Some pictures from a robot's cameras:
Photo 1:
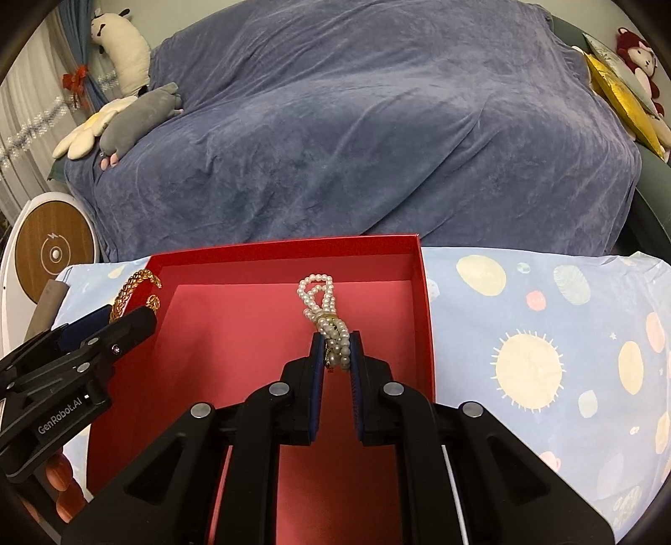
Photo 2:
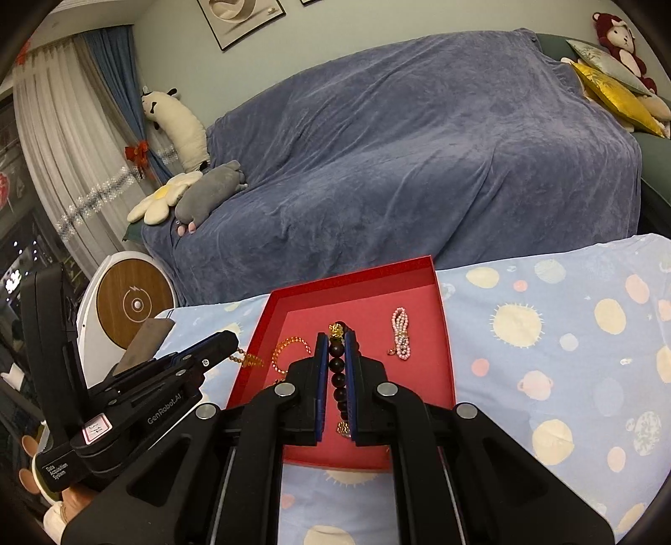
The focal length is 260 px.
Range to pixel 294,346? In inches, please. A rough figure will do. 14 inches.
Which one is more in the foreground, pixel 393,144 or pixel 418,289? Pixel 418,289.
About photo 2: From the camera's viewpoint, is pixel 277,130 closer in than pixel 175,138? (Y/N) Y.
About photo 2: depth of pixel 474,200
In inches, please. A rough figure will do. 25 inches.
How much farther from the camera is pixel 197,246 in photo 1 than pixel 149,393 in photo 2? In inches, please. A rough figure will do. 28 inches.
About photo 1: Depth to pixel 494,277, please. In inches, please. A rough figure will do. 8 inches.
